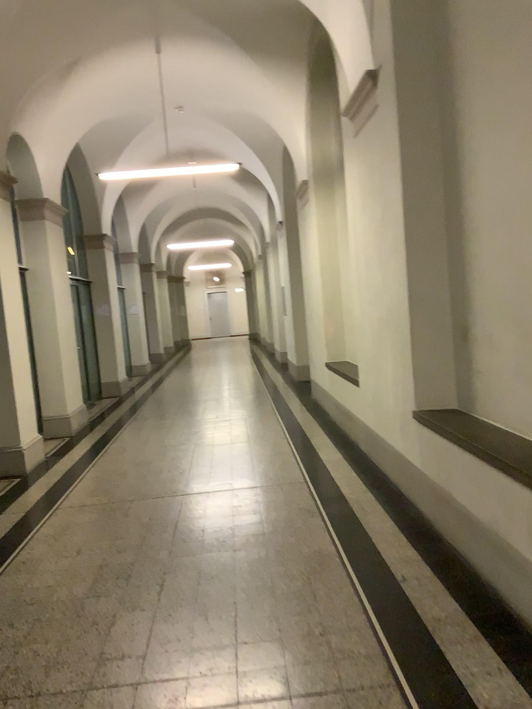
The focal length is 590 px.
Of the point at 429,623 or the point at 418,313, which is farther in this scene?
the point at 418,313

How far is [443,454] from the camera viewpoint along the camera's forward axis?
348 centimetres

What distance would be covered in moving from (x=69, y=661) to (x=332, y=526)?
1.83 metres

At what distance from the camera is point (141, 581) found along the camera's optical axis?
129 inches

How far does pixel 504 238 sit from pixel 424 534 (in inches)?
72.1

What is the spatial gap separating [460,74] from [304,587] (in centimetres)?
295

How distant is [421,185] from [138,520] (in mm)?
2998

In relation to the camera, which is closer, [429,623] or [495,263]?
[429,623]

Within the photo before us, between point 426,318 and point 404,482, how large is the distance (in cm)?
128

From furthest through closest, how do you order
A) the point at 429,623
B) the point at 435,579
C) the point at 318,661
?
the point at 435,579 → the point at 429,623 → the point at 318,661

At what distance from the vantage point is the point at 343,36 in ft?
14.2

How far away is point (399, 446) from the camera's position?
438cm

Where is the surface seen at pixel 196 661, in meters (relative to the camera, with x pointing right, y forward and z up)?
(-0.29, 2.49, -1.33)

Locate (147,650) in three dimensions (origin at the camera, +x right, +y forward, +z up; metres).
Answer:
(-0.52, 2.60, -1.34)

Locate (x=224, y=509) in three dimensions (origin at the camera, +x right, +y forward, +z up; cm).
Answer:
(-29, 430, -119)

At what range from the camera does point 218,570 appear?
333 cm

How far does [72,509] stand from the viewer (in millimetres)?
4598

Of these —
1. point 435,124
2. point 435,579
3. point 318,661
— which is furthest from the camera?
point 435,124

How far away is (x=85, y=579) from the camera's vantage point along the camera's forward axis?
3.36 m

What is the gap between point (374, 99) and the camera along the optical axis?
4203 mm

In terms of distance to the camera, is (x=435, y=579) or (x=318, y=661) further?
(x=435, y=579)

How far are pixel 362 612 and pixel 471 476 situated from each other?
2.90ft

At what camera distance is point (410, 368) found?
155 inches
